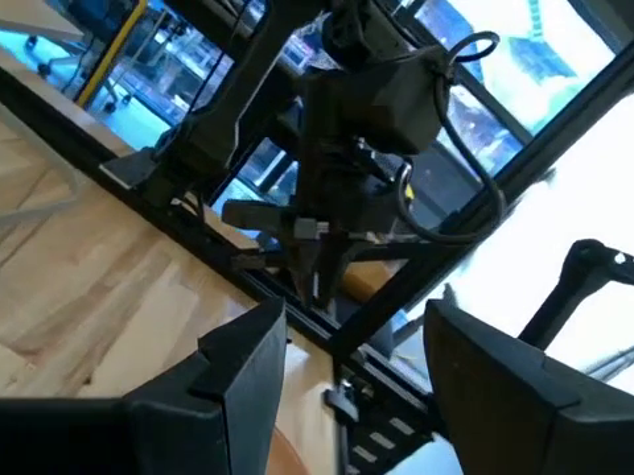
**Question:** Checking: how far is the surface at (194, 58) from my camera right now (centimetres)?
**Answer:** The depth is 241.0 centimetres.

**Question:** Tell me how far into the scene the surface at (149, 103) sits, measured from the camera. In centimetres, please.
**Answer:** The surface at (149, 103) sits about 249.5 centimetres away.

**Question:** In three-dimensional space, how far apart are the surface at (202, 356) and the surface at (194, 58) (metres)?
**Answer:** They're about 2.647 metres apart.

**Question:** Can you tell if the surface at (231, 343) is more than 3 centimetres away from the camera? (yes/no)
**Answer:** Yes

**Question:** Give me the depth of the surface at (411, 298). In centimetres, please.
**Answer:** 64.1 centimetres, roughly.

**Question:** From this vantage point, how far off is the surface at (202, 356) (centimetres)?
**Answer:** Close to 7.1 centimetres.

